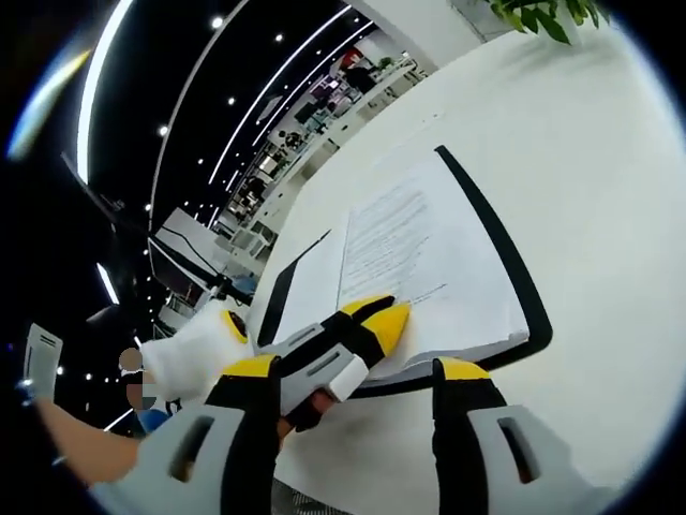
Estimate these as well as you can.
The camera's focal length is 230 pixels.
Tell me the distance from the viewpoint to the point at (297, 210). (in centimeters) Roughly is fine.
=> 87 centimeters
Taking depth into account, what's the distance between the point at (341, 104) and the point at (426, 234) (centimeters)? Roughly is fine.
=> 434 centimeters
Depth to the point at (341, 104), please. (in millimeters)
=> 3441 millimeters
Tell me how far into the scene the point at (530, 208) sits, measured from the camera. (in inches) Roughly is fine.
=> 6 inches
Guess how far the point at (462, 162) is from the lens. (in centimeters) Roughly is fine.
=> 24 centimeters
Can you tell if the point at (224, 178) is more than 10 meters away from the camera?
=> No
